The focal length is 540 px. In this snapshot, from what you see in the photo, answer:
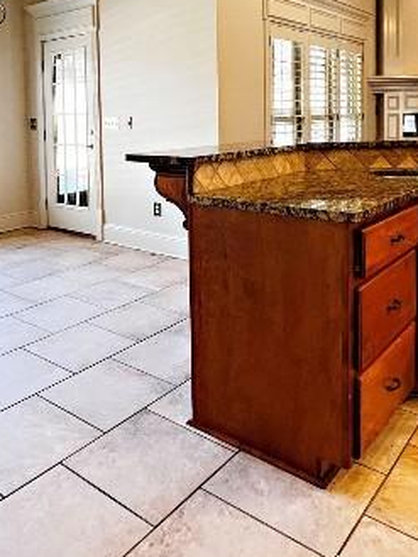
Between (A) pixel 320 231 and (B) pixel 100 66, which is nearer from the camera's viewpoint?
(A) pixel 320 231

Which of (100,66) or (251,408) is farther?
(100,66)

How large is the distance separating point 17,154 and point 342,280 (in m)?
4.90

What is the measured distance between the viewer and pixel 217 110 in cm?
417

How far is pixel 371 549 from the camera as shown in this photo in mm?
1852

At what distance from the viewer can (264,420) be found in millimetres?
2200

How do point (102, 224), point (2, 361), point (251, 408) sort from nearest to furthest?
point (251, 408), point (2, 361), point (102, 224)

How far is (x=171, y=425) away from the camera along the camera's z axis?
7.88ft

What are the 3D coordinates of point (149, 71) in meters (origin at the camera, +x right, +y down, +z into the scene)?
(-0.52, -1.85, 4.48)

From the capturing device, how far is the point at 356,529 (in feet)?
6.30

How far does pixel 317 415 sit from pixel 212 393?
1.41ft

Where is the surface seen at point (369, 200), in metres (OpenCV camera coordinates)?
(0.57, -0.30, 2.00)

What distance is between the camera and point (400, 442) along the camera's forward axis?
93.5 inches

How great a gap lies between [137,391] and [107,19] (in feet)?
11.8

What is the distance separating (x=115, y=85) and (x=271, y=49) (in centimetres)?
150

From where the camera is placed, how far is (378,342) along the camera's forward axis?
84.5 inches

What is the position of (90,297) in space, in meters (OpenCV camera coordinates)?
(-0.84, 0.10, 3.83)

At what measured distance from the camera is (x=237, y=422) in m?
2.27

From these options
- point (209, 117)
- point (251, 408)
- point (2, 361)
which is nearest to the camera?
point (251, 408)

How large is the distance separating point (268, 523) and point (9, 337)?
1.86 metres

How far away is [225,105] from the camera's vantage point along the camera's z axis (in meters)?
4.25

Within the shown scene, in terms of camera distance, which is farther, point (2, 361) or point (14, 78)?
point (14, 78)

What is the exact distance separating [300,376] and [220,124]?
2.69 metres
